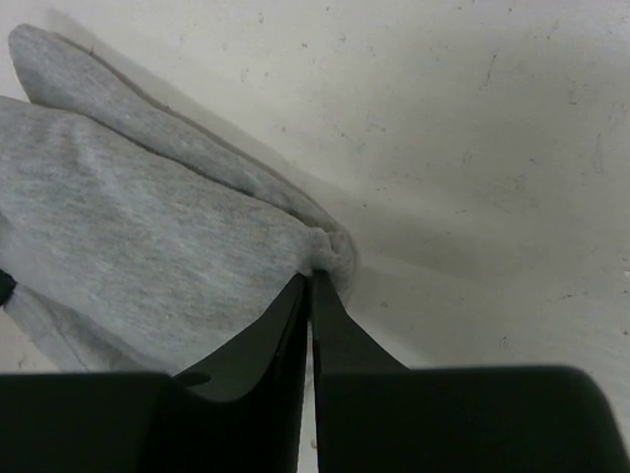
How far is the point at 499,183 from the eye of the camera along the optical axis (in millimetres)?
121

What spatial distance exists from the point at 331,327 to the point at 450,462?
0.232 ft

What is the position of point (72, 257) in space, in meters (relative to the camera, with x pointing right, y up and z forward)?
(-0.097, -0.008, 0.198)

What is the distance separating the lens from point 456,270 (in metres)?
0.13

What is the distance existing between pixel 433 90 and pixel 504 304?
5.9 cm

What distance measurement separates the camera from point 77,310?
21.9cm

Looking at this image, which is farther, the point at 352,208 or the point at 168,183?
the point at 168,183

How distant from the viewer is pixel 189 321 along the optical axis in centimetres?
18.2

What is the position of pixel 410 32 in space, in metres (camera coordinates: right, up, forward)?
(0.025, 0.053, 0.125)

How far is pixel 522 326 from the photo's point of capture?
12.7 centimetres

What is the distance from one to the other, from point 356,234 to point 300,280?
0.080 ft

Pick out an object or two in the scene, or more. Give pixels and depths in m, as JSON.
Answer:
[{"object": "grey T-shirt", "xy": [127, 228], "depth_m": 0.185}]

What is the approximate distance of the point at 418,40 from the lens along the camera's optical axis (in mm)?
124

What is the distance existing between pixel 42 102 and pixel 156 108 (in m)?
0.06

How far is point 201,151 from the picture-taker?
17.0cm

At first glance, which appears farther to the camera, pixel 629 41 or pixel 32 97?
pixel 32 97

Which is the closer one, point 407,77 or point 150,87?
point 407,77

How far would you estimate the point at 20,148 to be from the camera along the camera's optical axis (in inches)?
7.53
